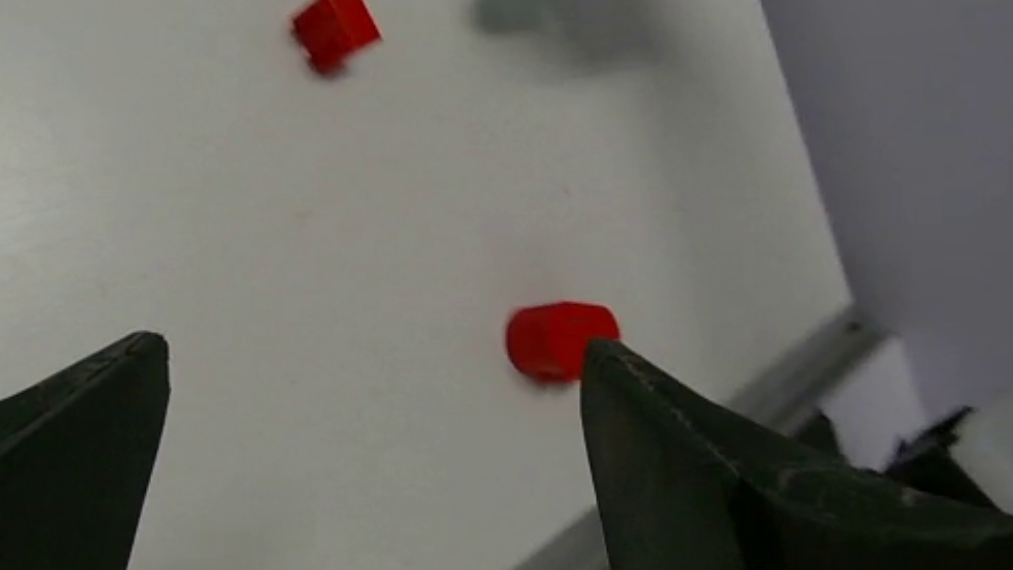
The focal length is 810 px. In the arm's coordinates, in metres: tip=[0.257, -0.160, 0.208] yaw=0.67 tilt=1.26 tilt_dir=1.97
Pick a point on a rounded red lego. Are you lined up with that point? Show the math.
Rounded red lego: pixel (549, 337)
Where the gripper would land if lowered straight down: (42, 422)
Offset right in the picture ~ 0.242 m
Offset up in the picture ~ 0.056 m
Picture right, in the arm's axes = (cos(yaw), sin(yaw)) = (cos(0.67), sin(0.67)) = (0.784, 0.621)
Picture up, in the arm's axes = (-sin(yaw), cos(yaw)) = (-0.621, 0.784)
Move = offset right * picture right + offset up * picture up = 0.242 * (0.784, 0.621) + 0.056 * (-0.621, 0.784) = (0.155, 0.194) m
New position = tip + move = (0.257, -0.160) + (0.155, 0.194) = (0.412, 0.034) m
Distance to move = sqrt(0.155**2 + 0.194**2) = 0.248 m
Lined up (within 0.02 m)? 0.248 >= 0.02, so no
